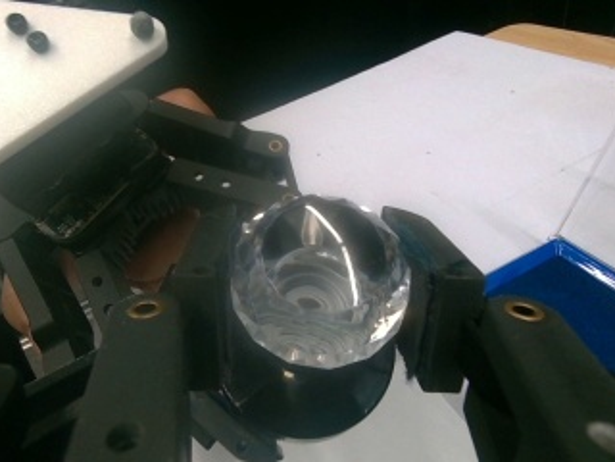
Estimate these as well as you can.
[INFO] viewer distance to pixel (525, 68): 43.1 centimetres
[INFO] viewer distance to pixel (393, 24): 126.5 centimetres
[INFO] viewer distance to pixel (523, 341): 6.6 centimetres
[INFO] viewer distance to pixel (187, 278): 7.3 centimetres
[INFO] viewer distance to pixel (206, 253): 8.0 centimetres
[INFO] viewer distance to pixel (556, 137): 33.7 centimetres
